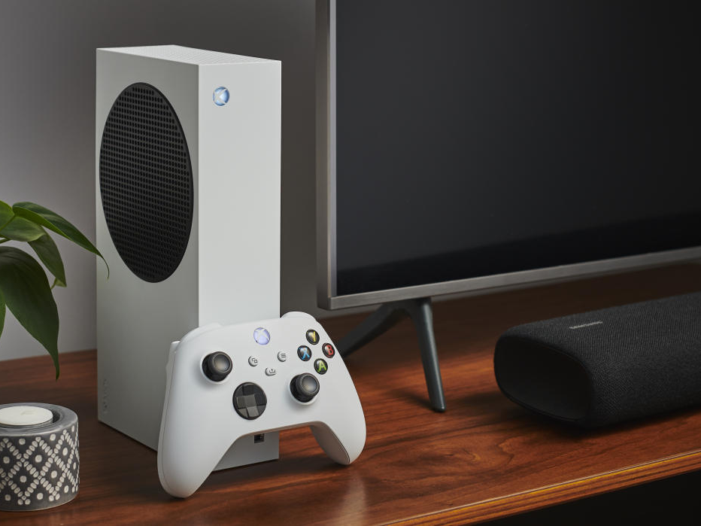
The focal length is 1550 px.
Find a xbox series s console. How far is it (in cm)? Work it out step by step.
Position in the image: (180, 217)
Edges: (155, 445), (195, 50)
Size in the image = sqrt((195 - 155)**2 + (445 - 50)**2) = 397 px
Physical size ~ 27.3 cm
Distance from the camera = focal length * physical size / size in the image = 1550 * 27.3 / 397 = 106.6 cm
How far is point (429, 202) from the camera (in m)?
1.26
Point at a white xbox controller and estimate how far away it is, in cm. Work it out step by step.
Position in the image: (253, 394)
Edges: (162, 422), (347, 370)
Size in the image = sqrt((347 - 162)**2 + (422 - 370)**2) = 192 px
Physical size ~ 12.8 cm
Distance from the camera = focal length * physical size / size in the image = 1550 * 12.8 / 192 = 103.3 cm
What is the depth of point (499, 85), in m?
1.28
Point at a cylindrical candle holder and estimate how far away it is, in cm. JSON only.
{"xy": [22, 456], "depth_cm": 98.4}
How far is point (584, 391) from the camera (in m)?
1.13
